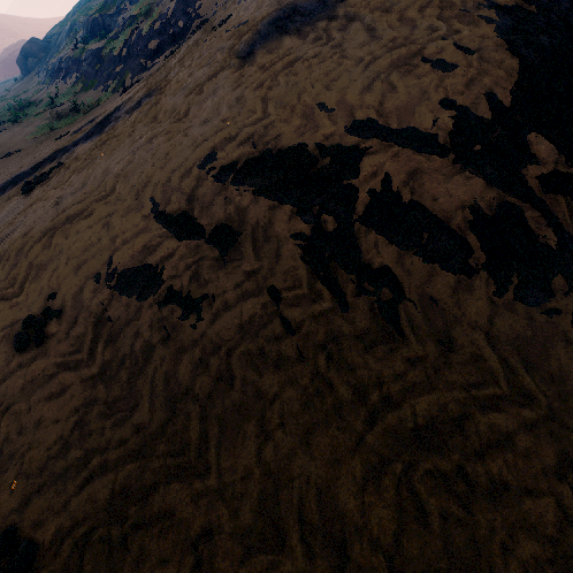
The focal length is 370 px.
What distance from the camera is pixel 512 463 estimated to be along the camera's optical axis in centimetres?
209

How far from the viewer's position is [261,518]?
2202mm

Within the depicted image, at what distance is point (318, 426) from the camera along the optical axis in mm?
2457

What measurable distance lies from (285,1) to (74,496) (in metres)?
6.67

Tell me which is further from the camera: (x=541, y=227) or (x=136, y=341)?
(x=136, y=341)

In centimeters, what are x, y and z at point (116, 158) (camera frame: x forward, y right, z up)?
(477, -232, 175)

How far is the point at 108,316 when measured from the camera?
328 centimetres

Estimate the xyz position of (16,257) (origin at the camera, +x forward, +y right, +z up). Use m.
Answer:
(4.13, -3.19, 0.35)

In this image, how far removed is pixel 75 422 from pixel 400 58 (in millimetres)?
4407

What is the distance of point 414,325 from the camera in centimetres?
264

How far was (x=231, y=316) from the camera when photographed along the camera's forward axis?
299 cm

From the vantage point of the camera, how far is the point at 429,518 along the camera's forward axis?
203 centimetres

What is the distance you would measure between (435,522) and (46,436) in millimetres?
2688

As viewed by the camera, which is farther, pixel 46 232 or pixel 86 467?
pixel 46 232

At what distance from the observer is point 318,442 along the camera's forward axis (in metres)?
2.38

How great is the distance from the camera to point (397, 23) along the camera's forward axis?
3983 millimetres

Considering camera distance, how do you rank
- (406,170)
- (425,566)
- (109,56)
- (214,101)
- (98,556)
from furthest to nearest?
(109,56) → (214,101) → (406,170) → (98,556) → (425,566)

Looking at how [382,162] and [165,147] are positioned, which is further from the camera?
[165,147]

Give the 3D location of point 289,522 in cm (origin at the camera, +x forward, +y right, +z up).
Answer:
(214, 1, -130)

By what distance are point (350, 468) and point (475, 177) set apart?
2.28m

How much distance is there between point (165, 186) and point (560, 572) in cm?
402

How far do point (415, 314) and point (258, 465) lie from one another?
1450 mm

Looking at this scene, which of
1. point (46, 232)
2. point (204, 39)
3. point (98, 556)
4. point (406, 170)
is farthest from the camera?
point (204, 39)
